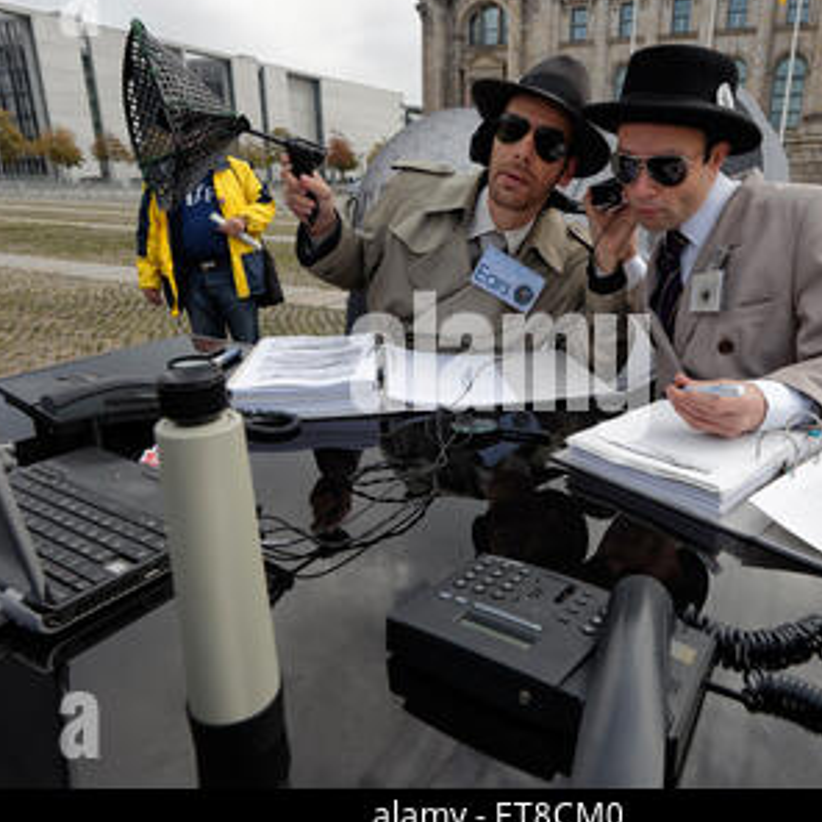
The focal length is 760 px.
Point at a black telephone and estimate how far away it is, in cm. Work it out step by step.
Pixel: (520, 662)
Opposite edges: (387, 637), (701, 698)
Size in pixels = √((701 - 387)² + (698 - 637)²) = 320 px
Physical size ≈ 22.1 cm
Depth = focal length × physical size / size in pixels = 760 × 22.1 / 320 = 52.5 cm
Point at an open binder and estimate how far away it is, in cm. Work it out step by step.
Pixel: (684, 459)
Opposite edges: (559, 454), (812, 454)
Size in pixels = 812 - 559 = 253 px
Physical size ≈ 27.6 cm
Depth = focal length × physical size / size in pixels = 760 × 27.6 / 253 = 82.9 cm
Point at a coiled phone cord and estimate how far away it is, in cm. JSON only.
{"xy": [806, 695], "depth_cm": 52.0}
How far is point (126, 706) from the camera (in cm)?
51.0
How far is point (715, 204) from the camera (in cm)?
120.6
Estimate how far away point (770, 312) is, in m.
1.164
